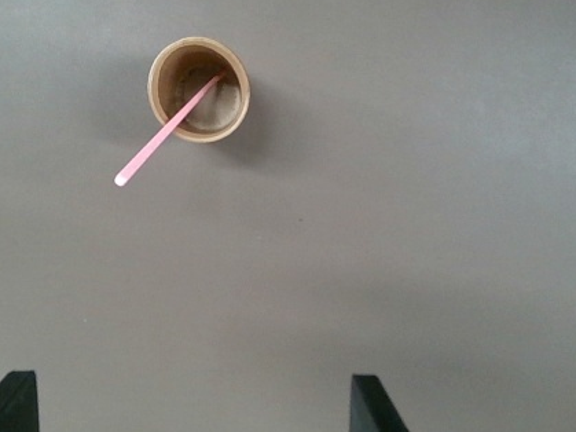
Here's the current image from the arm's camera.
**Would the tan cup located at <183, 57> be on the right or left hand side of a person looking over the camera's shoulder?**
left

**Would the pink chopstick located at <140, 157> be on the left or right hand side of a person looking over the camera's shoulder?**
left

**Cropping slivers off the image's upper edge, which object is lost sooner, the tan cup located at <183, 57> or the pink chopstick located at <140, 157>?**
the tan cup

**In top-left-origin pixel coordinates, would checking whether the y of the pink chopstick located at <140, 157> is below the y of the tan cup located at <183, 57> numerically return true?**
no

